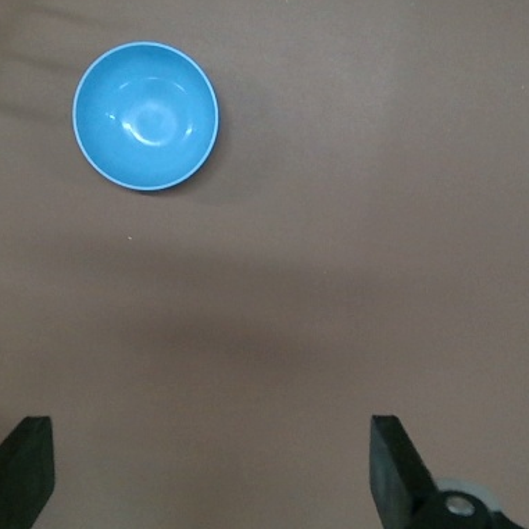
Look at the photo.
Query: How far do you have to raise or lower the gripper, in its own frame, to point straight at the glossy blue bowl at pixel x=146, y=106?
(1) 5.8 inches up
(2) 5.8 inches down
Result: (1) 5.8 inches up
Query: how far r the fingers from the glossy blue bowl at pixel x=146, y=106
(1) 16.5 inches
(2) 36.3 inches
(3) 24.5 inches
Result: (1) 16.5 inches
